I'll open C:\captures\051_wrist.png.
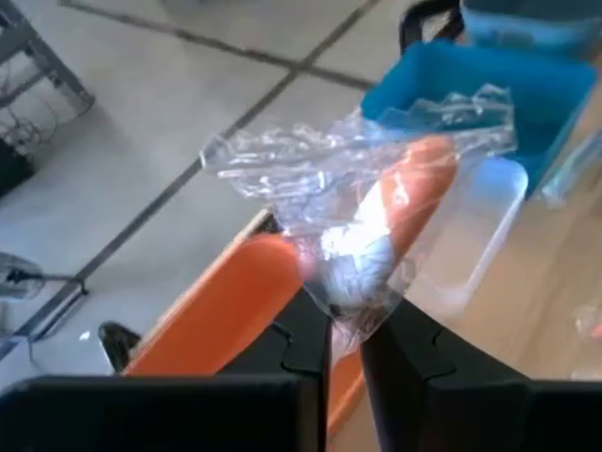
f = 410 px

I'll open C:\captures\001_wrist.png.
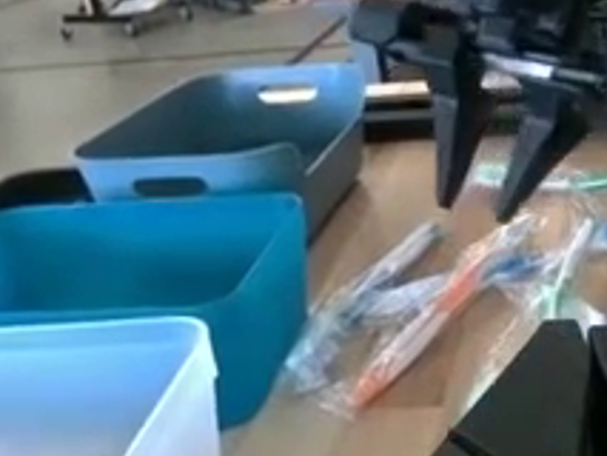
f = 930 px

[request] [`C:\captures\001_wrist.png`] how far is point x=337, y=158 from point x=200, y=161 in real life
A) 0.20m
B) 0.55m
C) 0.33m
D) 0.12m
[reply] D)
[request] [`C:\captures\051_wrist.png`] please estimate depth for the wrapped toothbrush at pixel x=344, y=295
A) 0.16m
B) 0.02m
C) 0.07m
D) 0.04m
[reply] C)
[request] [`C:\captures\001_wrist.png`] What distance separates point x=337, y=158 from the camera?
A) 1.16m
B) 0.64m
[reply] B)
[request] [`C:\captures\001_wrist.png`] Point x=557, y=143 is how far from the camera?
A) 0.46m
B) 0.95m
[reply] A)
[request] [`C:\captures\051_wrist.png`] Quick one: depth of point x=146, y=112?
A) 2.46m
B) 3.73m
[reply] A)
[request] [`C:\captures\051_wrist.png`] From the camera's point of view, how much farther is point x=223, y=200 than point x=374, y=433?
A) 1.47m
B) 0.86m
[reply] A)
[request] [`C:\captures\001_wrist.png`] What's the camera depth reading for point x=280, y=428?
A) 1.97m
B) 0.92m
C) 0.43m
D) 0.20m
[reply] C)
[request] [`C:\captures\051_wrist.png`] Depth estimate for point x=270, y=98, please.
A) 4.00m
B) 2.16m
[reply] B)
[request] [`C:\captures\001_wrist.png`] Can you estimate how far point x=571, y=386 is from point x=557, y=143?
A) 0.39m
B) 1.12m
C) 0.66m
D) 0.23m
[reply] A)
